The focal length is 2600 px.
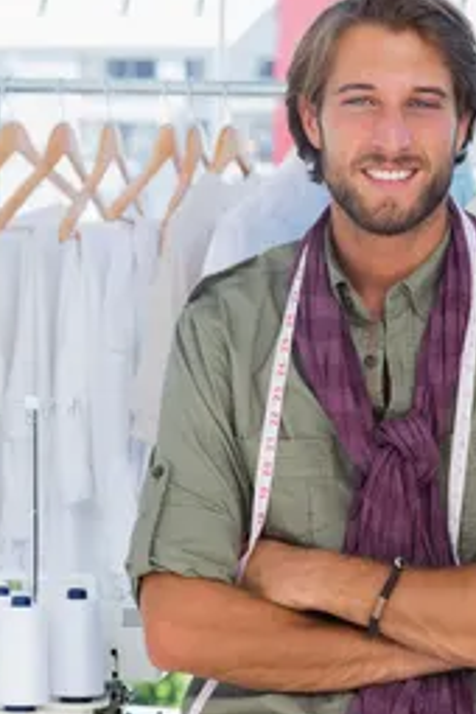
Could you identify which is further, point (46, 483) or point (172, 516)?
point (46, 483)

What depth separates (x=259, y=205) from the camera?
14.0 feet

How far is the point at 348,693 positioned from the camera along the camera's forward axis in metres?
2.65

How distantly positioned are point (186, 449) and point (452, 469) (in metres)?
0.28

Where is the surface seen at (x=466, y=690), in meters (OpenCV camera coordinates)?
(0.23, 0.34, 2.65)

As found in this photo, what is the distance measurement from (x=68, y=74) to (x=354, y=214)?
2.47m

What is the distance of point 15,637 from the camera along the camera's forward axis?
2924 mm

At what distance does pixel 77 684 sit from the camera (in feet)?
9.80

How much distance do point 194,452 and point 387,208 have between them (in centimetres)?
32

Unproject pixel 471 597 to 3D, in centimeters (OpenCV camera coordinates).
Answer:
(23, 24, 258)

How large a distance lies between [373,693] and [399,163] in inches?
21.3

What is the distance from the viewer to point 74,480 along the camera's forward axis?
463 centimetres

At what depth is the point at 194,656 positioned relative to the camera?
265 centimetres

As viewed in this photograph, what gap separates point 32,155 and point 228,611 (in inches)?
83.8

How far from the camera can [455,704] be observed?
2640mm

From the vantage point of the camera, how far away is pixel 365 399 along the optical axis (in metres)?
2.69

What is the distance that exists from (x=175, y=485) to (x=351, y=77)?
0.46 m

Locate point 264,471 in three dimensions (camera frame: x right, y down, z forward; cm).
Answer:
(3, 12, 269)

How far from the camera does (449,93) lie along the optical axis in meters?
2.70

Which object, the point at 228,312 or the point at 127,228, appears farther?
the point at 127,228
